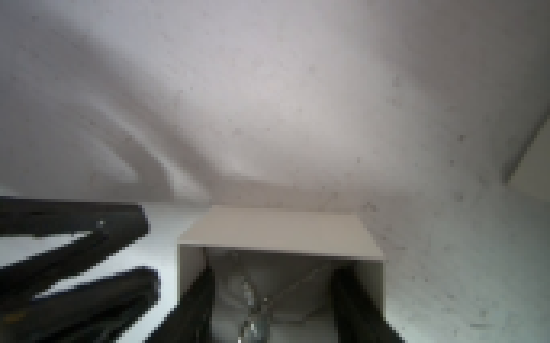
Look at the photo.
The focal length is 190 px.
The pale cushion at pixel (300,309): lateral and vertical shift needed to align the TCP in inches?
right by 0.5 / down by 0.4

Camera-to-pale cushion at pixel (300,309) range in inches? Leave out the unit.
3.6

